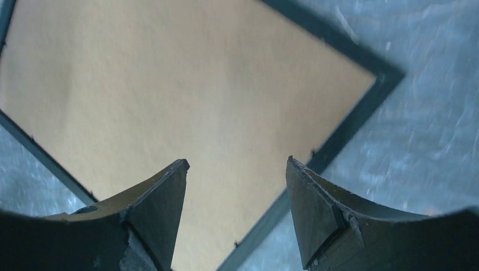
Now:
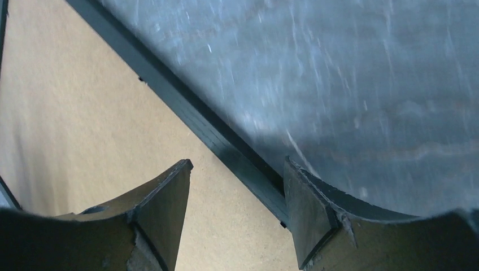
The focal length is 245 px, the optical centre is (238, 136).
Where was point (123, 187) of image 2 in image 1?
[175, 77]
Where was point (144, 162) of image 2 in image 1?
[202, 50]
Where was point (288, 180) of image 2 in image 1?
on the gripper
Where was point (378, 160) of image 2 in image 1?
[399, 20]
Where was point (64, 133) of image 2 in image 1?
[106, 35]
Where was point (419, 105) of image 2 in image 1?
out of view
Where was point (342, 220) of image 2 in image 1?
on the gripper
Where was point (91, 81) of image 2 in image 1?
out of view
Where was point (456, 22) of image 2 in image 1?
out of view
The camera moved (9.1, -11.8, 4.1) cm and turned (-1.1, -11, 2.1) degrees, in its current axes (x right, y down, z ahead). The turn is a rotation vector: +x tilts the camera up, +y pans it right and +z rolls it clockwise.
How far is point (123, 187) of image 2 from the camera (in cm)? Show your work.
Same point in image 1: (175, 77)
Lens distortion: small
With the camera's turn undone = (175, 77) rotated by (1.1, 11, -2.1) degrees = (221, 75)
Disparity in y = 75 − 187 = -112 px
Pixels from centre = 75 − 136 = -61 px
Depth = (focal length × move down − pixels from centre × move ahead) / disparity = (245 × (-11.8) − (-61) × 4.1) / (-112) = (-2891 − (-250.1)) / (-112) = -2640.9 / (-112) = 23.6 cm
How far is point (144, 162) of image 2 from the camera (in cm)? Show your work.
Same point in image 1: (202, 50)
Lens distortion: small
With the camera's turn undone = (202, 50) rotated by (1.1, 11, -2.1) degrees = (246, 46)
Disparity in y = 46 − 162 = -116 px
Pixels from centre = 46 − 136 = -90 px
Depth = (focal length × move down − pixels from centre × move ahead) / disparity = (245 × (-11.8) − (-90) × 4.1) / (-116) = (-2891 − (-369)) / (-116) = -2522 / (-116) = 21.7 cm
